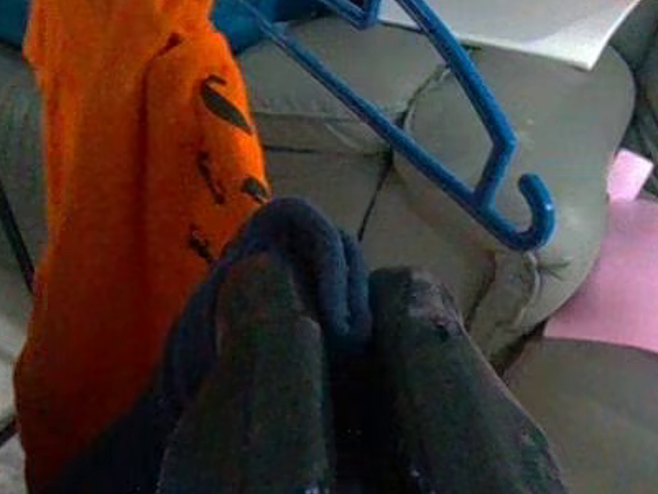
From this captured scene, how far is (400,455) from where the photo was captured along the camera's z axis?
0.206 feet

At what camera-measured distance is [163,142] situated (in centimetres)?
25.3

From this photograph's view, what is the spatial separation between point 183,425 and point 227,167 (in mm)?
187

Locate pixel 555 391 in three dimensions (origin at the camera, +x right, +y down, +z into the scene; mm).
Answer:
(228, 145, 685)

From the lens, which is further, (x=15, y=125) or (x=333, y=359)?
(x=15, y=125)

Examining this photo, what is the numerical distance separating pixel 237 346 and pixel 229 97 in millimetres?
192

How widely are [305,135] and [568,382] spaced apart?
14.53 inches

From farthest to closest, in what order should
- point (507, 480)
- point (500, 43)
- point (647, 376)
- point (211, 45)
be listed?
1. point (500, 43)
2. point (647, 376)
3. point (211, 45)
4. point (507, 480)

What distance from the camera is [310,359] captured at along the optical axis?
68 millimetres

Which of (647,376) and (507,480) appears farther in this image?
(647,376)

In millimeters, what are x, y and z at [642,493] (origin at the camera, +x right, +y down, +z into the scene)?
(317, 249, 687)

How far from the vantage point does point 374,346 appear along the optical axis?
0.075 metres

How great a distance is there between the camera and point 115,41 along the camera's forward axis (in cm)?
25.5

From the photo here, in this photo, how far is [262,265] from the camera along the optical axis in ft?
0.272

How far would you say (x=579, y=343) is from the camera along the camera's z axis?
65.6cm

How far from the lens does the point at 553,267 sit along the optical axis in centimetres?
65.4

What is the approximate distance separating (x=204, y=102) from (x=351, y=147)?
0.482 metres

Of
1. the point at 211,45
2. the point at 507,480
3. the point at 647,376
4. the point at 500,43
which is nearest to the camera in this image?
the point at 507,480

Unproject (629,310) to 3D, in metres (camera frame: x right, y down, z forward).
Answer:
(0.298, 0.063, 0.678)

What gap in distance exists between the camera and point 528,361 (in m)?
0.698

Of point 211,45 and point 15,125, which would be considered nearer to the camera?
point 211,45

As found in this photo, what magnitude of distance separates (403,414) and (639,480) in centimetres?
71.9

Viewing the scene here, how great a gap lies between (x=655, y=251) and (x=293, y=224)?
0.813 meters
